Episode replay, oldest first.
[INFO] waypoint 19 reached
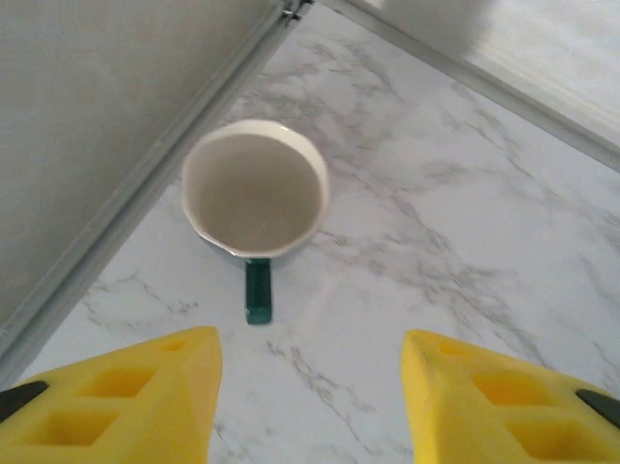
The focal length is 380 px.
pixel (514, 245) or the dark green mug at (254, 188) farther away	pixel (514, 245)
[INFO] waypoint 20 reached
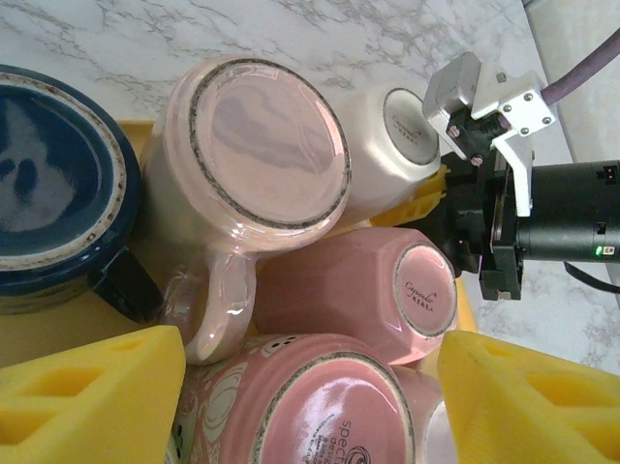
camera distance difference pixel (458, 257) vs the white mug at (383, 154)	4.9 cm
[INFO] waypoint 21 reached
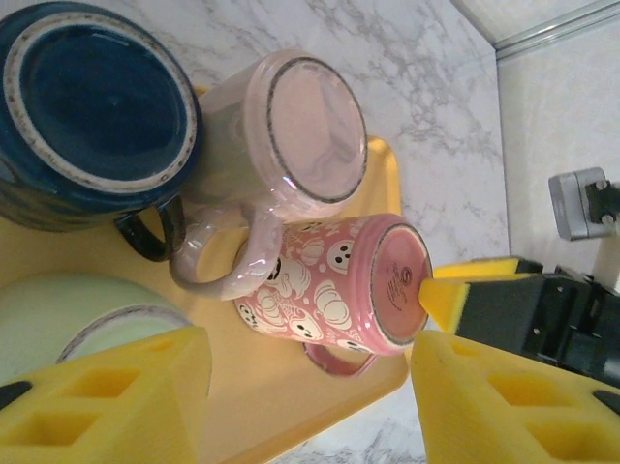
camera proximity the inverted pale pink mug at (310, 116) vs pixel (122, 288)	pixel (122, 288)
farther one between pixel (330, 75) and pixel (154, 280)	pixel (154, 280)
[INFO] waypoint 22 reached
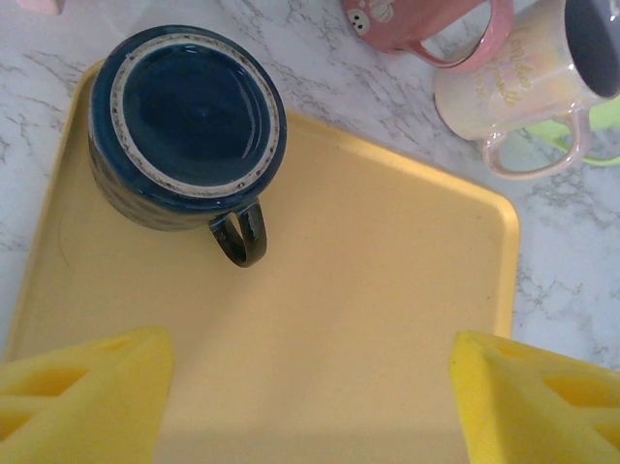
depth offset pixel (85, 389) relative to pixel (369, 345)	-23.1 cm
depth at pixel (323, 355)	27.5 cm
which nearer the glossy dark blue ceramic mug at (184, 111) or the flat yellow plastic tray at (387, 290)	the glossy dark blue ceramic mug
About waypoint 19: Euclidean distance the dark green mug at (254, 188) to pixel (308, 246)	11.1 cm
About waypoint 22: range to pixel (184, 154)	15.8 cm
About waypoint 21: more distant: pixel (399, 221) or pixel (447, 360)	pixel (399, 221)
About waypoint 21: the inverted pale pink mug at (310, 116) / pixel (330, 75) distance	2.7 cm
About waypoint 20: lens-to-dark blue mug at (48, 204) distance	13.1 cm
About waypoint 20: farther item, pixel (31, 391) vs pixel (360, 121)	pixel (360, 121)
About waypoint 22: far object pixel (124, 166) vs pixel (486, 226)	pixel (486, 226)
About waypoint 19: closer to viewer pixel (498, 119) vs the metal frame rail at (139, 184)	the metal frame rail at (139, 184)
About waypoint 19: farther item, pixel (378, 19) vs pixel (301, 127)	pixel (378, 19)
